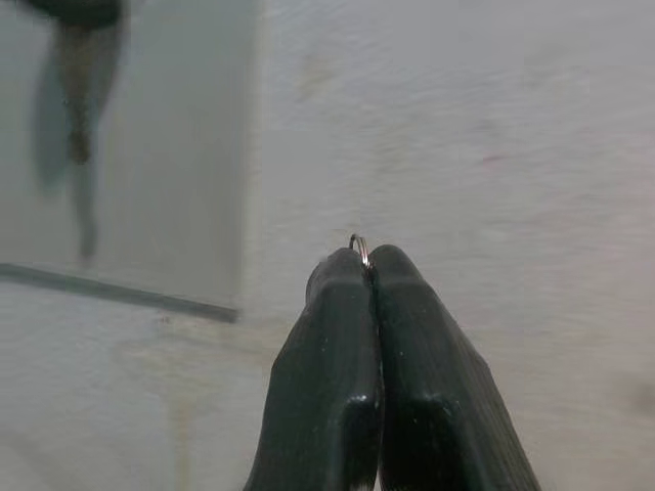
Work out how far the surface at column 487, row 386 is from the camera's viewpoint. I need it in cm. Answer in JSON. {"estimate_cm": 6.2}
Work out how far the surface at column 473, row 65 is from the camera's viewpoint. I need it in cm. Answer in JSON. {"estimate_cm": 15.0}
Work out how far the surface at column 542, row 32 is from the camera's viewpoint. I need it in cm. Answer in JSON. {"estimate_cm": 14.3}
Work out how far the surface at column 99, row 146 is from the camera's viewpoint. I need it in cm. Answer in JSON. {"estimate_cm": 17.6}
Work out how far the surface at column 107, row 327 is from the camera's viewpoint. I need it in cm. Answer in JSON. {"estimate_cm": 21.4}
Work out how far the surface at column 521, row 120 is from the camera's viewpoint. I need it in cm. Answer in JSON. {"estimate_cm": 15.4}
